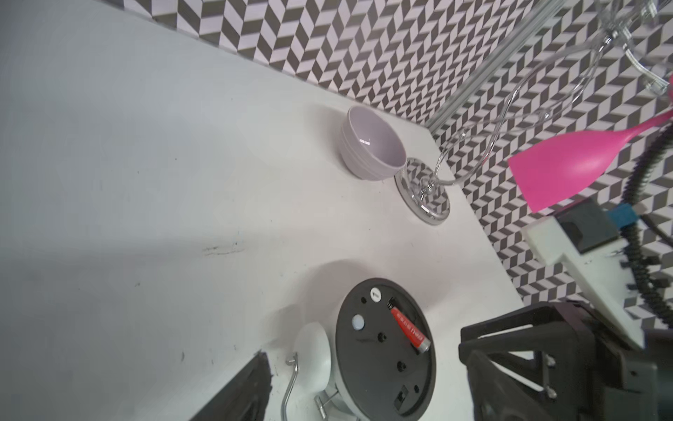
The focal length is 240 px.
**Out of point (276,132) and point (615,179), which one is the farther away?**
point (615,179)

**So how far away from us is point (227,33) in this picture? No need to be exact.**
about 0.36 m

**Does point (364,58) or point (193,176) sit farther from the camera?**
point (364,58)

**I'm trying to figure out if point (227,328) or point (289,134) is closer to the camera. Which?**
point (227,328)

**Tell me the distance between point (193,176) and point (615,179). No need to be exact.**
about 0.77 m

